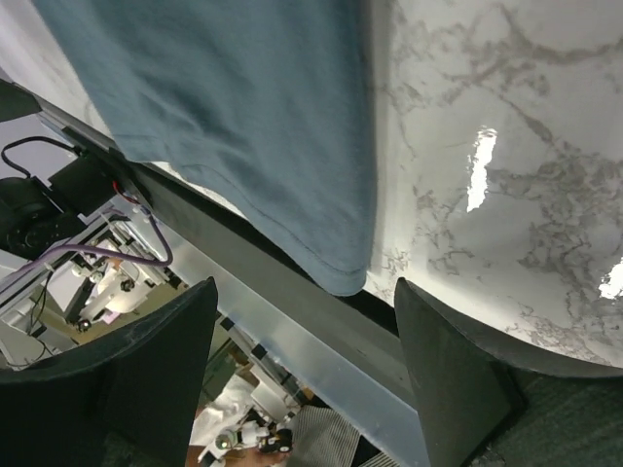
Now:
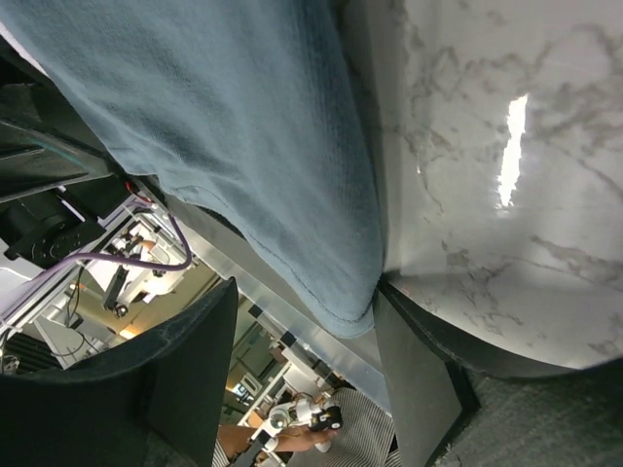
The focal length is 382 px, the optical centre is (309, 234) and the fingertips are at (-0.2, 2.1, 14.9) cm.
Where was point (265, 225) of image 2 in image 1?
[267, 192]
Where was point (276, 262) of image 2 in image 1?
[274, 228]
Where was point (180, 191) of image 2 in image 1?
[186, 169]
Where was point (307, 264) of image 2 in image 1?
[306, 220]
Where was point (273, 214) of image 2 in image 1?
[275, 180]
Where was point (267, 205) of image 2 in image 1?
[270, 173]
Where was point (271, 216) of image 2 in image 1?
[273, 183]
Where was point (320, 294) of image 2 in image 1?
[317, 246]
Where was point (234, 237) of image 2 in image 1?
[220, 232]
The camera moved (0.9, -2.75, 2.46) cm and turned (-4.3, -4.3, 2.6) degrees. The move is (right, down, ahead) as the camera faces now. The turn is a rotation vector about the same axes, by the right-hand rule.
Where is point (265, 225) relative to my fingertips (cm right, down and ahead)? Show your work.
Match in image 1: (267, 192)
Lens distortion: small
With the camera's turn undone = (267, 192) rotated by (4.3, 4.3, -2.6) degrees = (293, 164)
Disparity in y = 164 - 225 = -61 px
Pixels from centre = 164 - 234 = -70 px
Depth = (focal length * move down - pixels from centre * move ahead) / disparity = (382 * (-2.75) - (-70) * 2.46) / (-61) = (-1050.5 - (-172.2)) / (-61) = -878.3 / (-61) = 14.4 cm
Right of the camera = (x - centre x) * depth / focal length = (265 - 309) * 14.4 / 382 = -1.7 cm
Down from the camera = (y - centre y) * depth / focal length = (225 - 234) * 14.4 / 382 = -0.3 cm
Offset = (right, down, depth) - fingertips = (-1.7, -0.3, 14.4) - (-0.2, 2.1, 14.9) = (-1.5, -2.4, -0.5) cm
Between the fingers? no
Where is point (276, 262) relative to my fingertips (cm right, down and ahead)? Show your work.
Match in image 1: (274, 228)
Lens distortion: small
With the camera's turn undone = (274, 228) rotated by (4.3, 4.3, -2.6) degrees = (302, 200)
Disparity in y = 200 - 262 = -62 px
Pixels from centre = 200 - 234 = -34 px
Depth = (focal length * move down - pixels from centre * move ahead) / disparity = (382 * (-2.75) - (-34) * 2.46) / (-62) = (-1050.5 - (-83.64)) / (-62) = -966.86 / (-62) = 15.6 cm
Right of the camera = (x - centre x) * depth / focal length = (276 - 309) * 15.6 / 382 = -1.3 cm
Down from the camera = (y - centre y) * depth / focal length = (262 - 234) * 15.6 / 382 = 1.1 cm
Offset = (right, down, depth) - fingertips = (-1.3, 1.1, 15.6) - (-0.2, 2.1, 14.9) = (-1.1, -1.0, 0.7) cm
Between the fingers? maybe
